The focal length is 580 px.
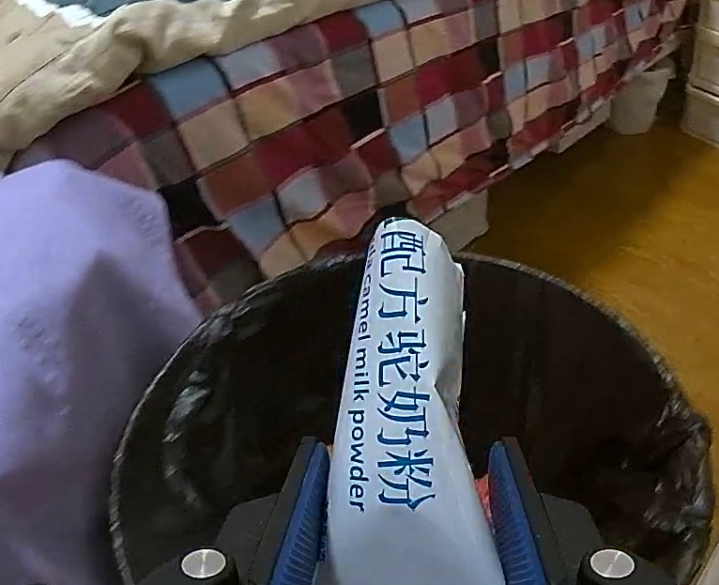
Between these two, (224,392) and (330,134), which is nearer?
(224,392)

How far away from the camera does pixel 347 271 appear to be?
0.342m

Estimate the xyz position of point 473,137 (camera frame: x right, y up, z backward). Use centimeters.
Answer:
(17.5, 24.2, -86.8)

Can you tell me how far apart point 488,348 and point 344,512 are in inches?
9.67

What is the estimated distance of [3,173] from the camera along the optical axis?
0.422 m

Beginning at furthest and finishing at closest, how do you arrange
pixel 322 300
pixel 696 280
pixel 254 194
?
pixel 696 280 → pixel 254 194 → pixel 322 300

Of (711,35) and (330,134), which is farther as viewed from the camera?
(711,35)

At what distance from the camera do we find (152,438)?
0.908 ft

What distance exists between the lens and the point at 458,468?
98 millimetres

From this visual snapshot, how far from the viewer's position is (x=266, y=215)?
2.095 feet

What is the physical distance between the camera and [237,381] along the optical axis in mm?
321

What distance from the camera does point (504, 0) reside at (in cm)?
79.4

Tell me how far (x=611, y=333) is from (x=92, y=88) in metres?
0.441

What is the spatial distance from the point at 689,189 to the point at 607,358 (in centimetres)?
129.0

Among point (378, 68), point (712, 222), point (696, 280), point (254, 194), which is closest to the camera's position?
point (254, 194)

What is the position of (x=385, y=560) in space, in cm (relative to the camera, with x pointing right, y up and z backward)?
(0.4, -4.7, -9.5)

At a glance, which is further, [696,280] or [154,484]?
[696,280]

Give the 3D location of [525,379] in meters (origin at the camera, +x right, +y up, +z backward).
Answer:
(0.096, -0.051, -0.324)

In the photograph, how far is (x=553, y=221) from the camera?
125.7 cm

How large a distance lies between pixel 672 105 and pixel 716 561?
144.6 centimetres

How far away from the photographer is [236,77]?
1.810 ft

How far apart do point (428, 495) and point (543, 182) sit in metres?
1.387

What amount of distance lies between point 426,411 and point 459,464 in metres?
0.011
